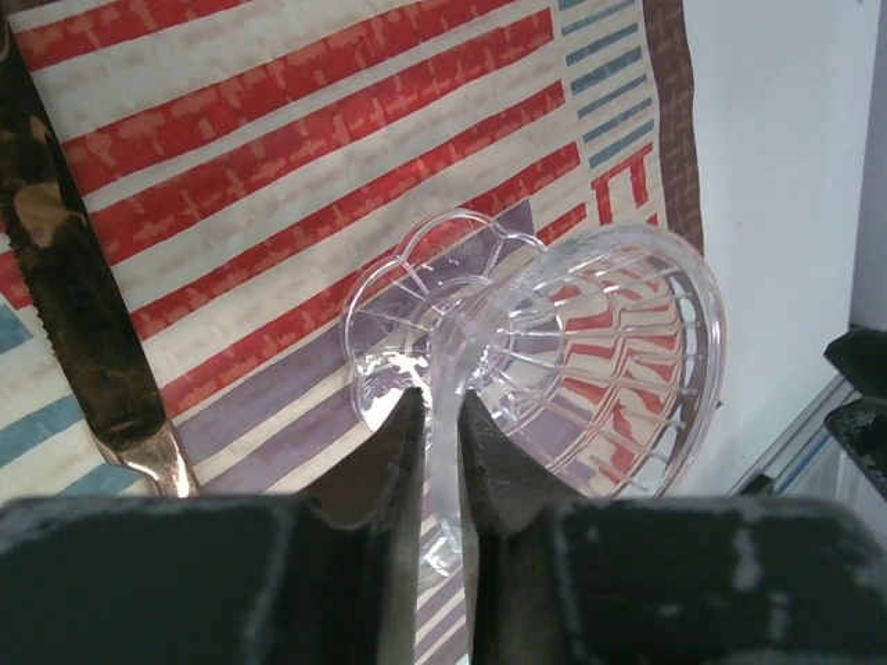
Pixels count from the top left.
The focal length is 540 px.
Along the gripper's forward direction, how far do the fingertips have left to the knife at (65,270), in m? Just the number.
0.019
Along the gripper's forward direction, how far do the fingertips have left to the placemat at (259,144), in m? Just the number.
0.062
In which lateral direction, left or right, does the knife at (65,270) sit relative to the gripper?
left
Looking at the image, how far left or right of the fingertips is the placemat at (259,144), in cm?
left: 5.2
